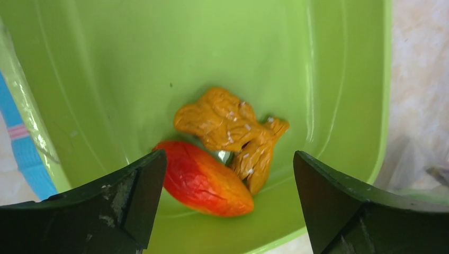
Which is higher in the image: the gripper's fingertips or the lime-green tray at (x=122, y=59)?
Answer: In the image, the lime-green tray at (x=122, y=59) appears higher than the gripper's fingertips.
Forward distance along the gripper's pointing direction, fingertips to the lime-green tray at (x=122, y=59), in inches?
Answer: I'd say 3.9 in.
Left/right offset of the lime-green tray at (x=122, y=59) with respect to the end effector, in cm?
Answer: 9.6 cm left or so.
